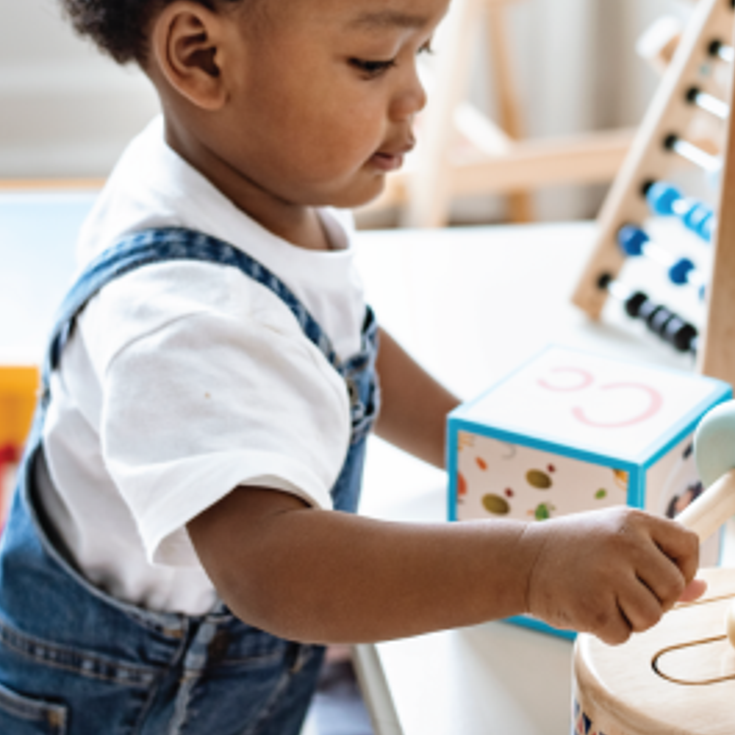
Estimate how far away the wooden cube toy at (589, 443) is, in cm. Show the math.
Edges: (447, 418), (702, 418)
True size ≈ 12.0 cm
Size in the image = 702 - 447 = 255 px
Focal length ≈ 1390 px
Distance = focal length · true size / size in the image = 1390 · 12.0 / 255 = 65.4 cm
